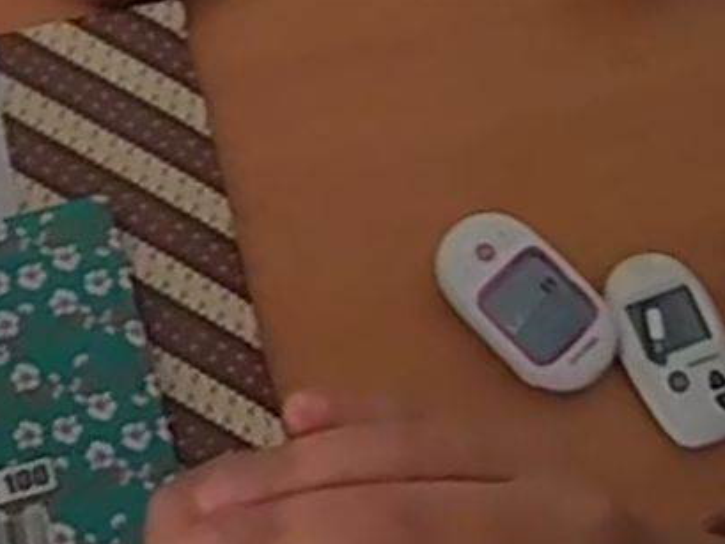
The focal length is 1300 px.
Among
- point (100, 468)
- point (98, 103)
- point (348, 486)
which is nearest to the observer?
point (348, 486)

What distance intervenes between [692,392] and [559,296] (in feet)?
0.254

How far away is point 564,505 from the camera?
0.283 meters

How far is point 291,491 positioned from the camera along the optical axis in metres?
0.272

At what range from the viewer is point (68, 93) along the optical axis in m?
0.647

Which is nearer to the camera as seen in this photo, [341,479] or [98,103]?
[341,479]

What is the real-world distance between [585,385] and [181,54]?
261 millimetres

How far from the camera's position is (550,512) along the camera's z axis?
281 mm

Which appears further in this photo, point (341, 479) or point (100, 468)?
point (100, 468)

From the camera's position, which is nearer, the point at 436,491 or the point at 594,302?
the point at 436,491

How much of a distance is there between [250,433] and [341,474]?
0.343m

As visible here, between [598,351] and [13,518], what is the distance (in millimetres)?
282

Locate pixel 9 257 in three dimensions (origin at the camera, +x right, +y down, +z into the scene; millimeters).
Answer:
(-166, -7, 605)

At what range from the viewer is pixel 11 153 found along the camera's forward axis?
63.6cm

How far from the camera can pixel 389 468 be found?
0.276 meters

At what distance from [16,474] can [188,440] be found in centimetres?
7.9

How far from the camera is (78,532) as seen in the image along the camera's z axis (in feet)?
1.885

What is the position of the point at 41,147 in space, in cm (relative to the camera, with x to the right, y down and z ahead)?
(-16.0, -6.2, 63.8)

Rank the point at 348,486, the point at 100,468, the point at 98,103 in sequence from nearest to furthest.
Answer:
the point at 348,486
the point at 100,468
the point at 98,103

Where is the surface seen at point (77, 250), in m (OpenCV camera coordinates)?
(-0.135, -0.010, 0.609)

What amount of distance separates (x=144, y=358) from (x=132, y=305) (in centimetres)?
2.6

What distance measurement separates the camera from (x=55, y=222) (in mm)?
612

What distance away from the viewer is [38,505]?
0.575m
